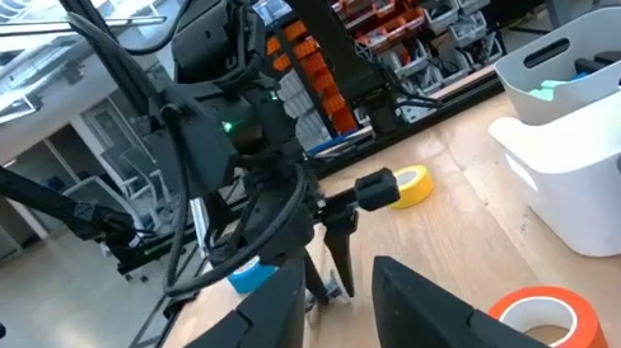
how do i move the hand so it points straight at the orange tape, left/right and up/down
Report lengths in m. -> right 0.146 m; down 0.098 m
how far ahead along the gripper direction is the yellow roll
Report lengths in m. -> 0.371 m
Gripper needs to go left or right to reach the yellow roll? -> right
